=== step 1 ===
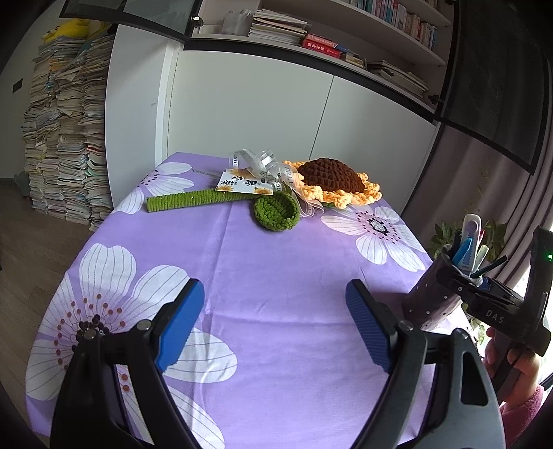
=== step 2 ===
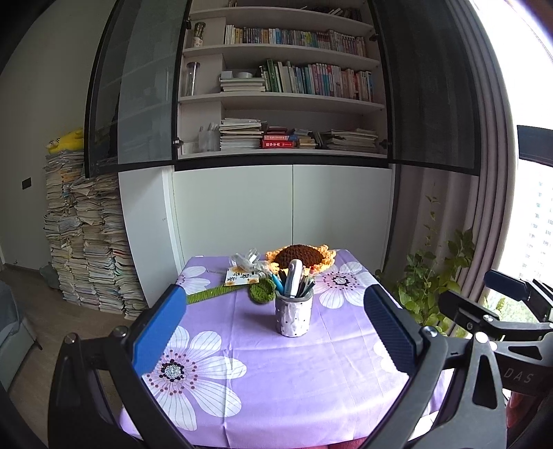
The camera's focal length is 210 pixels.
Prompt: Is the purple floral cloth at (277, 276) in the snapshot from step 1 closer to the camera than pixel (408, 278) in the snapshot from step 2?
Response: yes

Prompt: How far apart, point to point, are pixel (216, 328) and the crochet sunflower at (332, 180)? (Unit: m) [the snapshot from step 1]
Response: 0.293

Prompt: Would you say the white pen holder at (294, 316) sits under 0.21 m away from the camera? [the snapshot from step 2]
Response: no

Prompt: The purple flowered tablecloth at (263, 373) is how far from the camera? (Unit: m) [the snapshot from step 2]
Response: 0.295

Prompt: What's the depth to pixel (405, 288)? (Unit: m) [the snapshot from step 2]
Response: 0.652

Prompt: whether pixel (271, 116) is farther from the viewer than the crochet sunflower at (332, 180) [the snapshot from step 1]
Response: yes

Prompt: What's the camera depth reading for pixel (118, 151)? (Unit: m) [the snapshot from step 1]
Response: 0.566

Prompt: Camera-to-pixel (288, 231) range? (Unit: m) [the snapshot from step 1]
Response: 0.317

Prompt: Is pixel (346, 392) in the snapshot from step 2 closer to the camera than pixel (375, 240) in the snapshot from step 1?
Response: yes

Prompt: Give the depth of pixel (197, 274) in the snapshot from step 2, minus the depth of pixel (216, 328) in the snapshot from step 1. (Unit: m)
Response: 0.439

